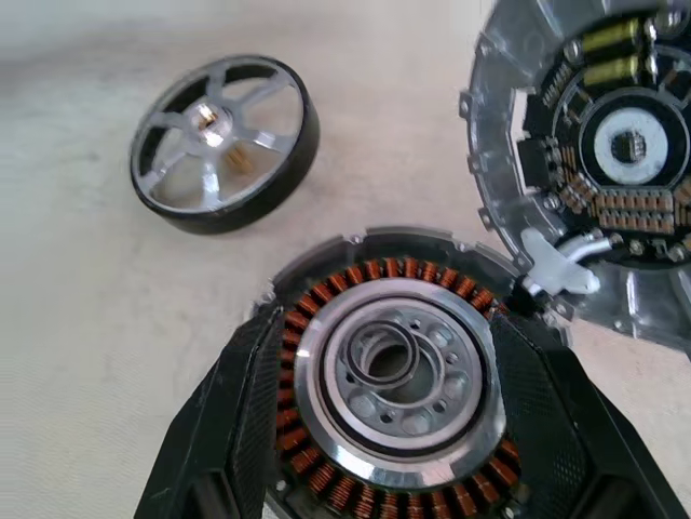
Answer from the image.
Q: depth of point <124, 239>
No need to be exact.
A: In this image, the depth of point <124, 239> is roughly 18cm.
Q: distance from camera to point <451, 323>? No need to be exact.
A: The camera is separated from point <451, 323> by 12cm.
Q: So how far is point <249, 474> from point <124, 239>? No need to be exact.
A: Going straight from point <249, 474> to point <124, 239> covers 14cm.
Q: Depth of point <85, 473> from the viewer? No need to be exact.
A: Point <85, 473> sits 13cm from the camera.
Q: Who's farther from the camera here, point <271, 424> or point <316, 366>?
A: Given point <271, 424> and point <316, 366>, the farther one from the lens is point <316, 366>.
